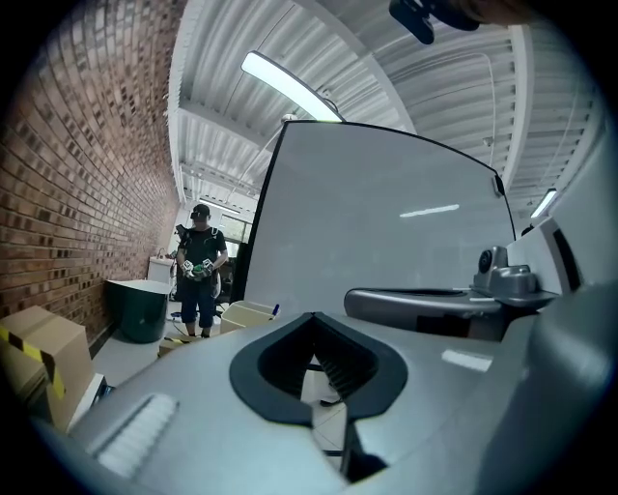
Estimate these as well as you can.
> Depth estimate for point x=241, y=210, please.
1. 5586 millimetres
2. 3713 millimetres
2
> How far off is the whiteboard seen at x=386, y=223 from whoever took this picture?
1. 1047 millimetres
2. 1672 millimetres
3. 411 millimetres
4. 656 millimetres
3
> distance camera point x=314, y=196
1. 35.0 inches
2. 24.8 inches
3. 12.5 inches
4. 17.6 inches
4
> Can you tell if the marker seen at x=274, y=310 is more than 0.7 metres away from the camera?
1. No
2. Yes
1
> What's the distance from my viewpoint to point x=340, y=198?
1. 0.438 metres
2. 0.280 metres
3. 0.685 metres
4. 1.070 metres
1
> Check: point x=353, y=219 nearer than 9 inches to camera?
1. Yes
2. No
2
